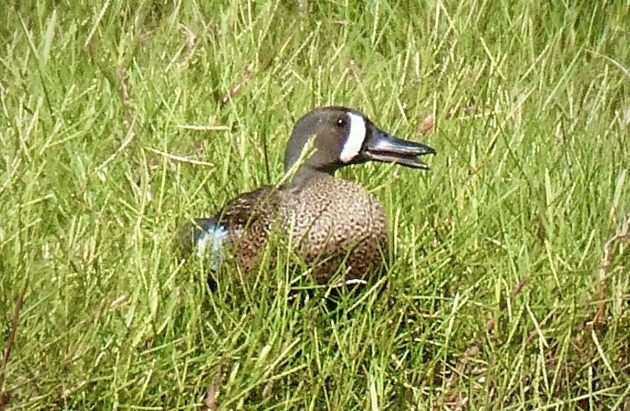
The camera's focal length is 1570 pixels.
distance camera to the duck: 871 millimetres
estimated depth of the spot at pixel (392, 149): 893 millimetres
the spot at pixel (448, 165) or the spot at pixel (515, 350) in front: The spot at pixel (515, 350)
